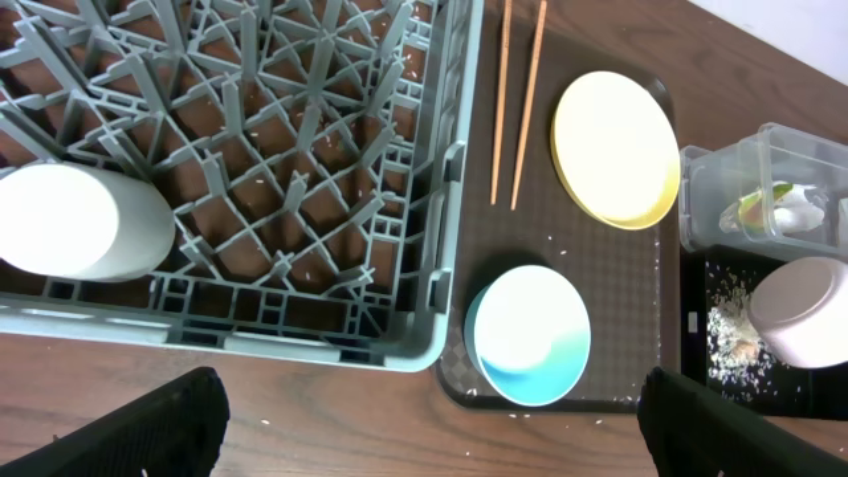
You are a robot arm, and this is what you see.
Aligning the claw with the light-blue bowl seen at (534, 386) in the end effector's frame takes 9.8 cm right and 22.0 cm down.
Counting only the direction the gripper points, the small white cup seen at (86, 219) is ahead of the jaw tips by 13.3 cm.
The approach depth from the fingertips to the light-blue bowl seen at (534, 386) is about 22.1 cm.
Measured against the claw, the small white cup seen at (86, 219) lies left.
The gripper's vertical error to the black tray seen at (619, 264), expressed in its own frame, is 16.5 cm down.
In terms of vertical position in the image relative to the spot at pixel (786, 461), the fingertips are further up.
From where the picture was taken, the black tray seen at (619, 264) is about 48.1 cm away.
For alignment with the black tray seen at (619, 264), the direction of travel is right.
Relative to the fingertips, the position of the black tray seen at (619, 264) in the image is higher.
